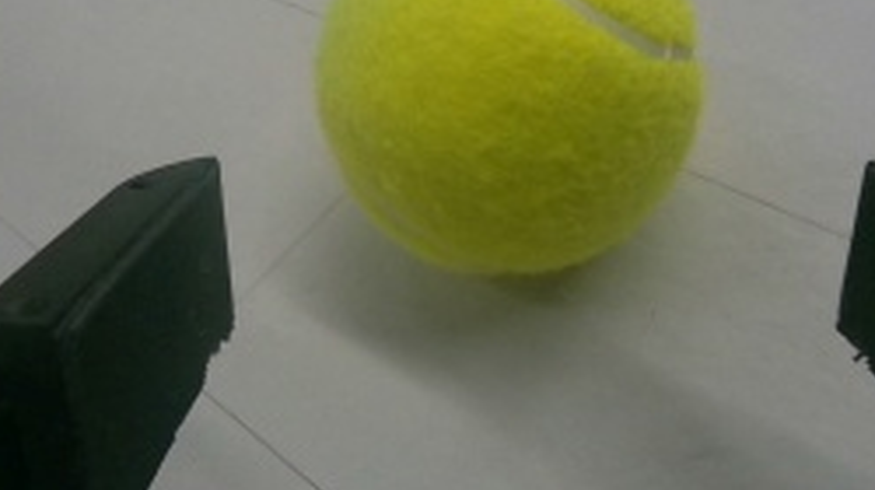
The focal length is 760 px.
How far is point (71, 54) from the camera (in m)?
0.215
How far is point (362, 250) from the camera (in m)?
0.158
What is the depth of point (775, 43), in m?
0.182
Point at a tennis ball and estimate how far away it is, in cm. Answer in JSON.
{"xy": [509, 75], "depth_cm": 10.6}
